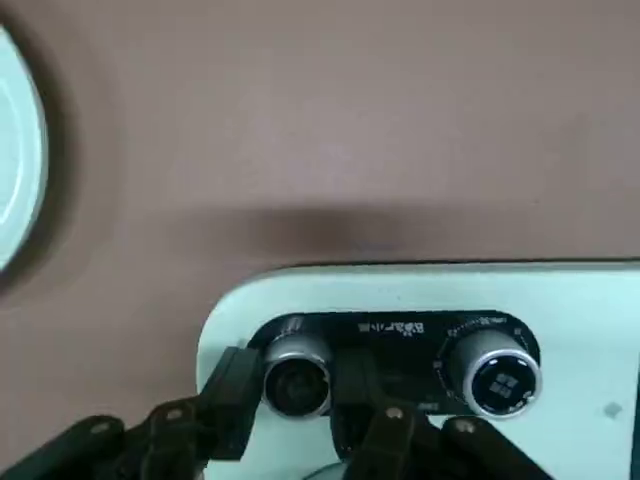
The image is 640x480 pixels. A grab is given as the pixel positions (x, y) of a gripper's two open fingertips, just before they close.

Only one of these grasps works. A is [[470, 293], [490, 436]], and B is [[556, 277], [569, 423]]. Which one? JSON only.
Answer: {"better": "A", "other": "misses"}

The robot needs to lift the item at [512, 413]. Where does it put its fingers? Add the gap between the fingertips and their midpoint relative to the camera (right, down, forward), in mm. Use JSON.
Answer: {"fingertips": [[436, 403], [535, 325]], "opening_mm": 55, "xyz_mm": [72, 54, 171]}

